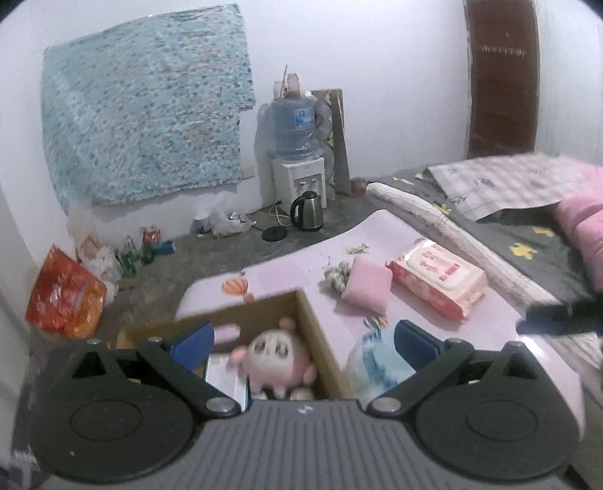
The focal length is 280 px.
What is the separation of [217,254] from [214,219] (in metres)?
0.276

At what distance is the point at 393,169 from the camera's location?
2.110 metres

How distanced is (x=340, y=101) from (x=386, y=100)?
1.510 ft

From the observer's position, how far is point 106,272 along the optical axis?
1.310 meters

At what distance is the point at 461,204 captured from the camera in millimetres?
670

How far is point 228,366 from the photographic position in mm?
389

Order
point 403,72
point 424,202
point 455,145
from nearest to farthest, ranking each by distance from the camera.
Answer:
1. point 424,202
2. point 403,72
3. point 455,145

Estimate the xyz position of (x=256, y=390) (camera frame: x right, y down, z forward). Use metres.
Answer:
(-0.065, 0.181, 0.349)

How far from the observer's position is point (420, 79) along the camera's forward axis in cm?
181.9

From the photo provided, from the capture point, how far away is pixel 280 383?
1.117ft

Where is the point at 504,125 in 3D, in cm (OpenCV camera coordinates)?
(184.6, -121.4, 190.4)

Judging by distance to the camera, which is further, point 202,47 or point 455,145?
point 455,145

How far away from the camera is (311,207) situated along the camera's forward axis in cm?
157.2

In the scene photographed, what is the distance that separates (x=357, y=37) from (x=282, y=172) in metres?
1.140

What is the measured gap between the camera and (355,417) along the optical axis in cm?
5.7

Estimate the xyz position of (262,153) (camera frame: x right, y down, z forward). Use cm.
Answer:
(-26.6, -66.1, 170.2)

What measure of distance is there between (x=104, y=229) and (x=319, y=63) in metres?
1.722

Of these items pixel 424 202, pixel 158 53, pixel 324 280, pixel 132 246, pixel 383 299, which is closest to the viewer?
pixel 383 299

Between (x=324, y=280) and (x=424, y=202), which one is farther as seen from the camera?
(x=424, y=202)

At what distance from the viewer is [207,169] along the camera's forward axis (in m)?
1.589

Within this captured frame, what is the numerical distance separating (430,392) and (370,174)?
213.7 cm

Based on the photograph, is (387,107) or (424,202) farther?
(387,107)

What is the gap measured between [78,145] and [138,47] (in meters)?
0.648
